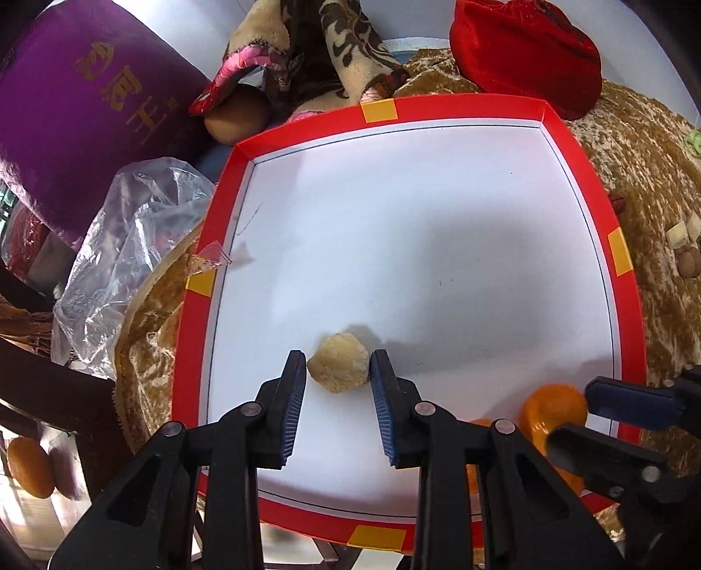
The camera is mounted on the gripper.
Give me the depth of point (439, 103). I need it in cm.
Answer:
14.8 cm
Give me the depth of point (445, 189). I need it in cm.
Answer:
14.6 cm
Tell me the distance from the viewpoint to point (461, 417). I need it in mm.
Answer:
103 mm
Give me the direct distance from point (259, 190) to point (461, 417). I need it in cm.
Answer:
20.1 cm
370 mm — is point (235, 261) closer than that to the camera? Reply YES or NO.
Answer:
YES
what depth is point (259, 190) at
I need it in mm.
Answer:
195 mm
